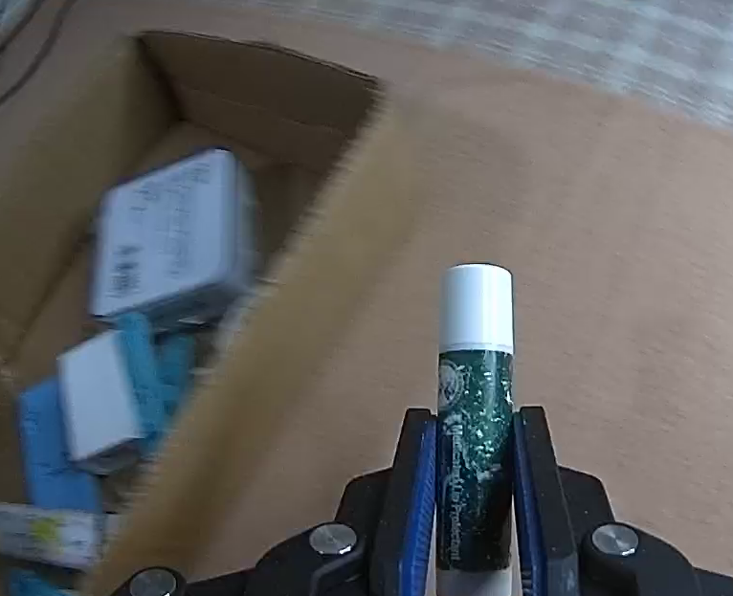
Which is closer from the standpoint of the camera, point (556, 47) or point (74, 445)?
point (74, 445)

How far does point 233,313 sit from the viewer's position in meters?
0.228

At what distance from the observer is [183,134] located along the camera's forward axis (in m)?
0.298

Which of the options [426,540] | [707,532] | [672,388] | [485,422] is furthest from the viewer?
[672,388]

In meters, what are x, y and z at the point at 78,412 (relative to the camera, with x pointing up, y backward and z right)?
(-0.045, -0.212, -0.116)

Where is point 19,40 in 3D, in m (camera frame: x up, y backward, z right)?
(0.234, -0.455, -0.344)

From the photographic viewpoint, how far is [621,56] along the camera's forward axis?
0.253 m

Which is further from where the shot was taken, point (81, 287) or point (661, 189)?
point (81, 287)

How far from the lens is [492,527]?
108 mm

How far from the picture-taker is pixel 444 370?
12.1 cm

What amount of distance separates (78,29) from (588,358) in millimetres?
464

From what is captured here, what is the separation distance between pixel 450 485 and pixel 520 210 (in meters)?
0.144

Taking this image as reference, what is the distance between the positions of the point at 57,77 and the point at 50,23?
0.382 ft

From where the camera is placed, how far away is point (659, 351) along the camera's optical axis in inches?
7.38

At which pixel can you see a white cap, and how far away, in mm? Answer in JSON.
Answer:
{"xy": [477, 308], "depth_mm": 122}

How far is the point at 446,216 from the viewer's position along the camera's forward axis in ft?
0.774

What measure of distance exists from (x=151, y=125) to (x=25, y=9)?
377 mm

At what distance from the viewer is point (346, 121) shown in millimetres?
220
